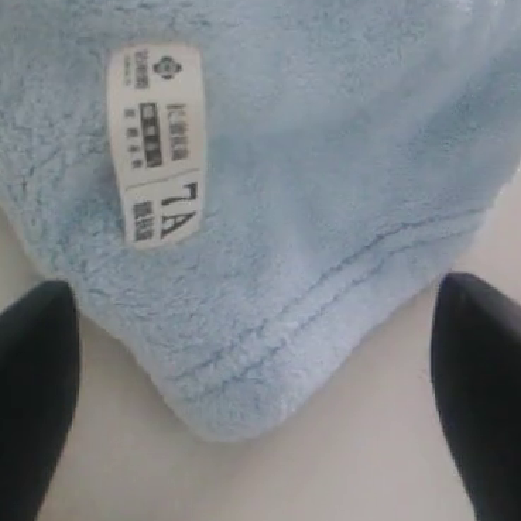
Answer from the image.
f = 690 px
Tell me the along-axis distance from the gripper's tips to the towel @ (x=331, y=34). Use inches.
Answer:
3.1 inches.
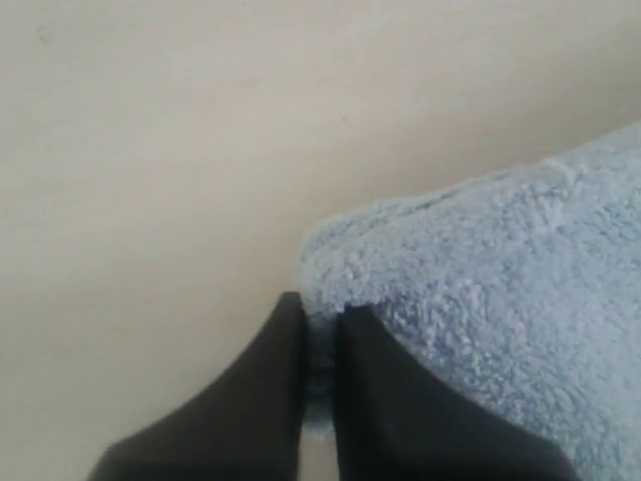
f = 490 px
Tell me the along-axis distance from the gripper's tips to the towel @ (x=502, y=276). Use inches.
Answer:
0.9 inches.
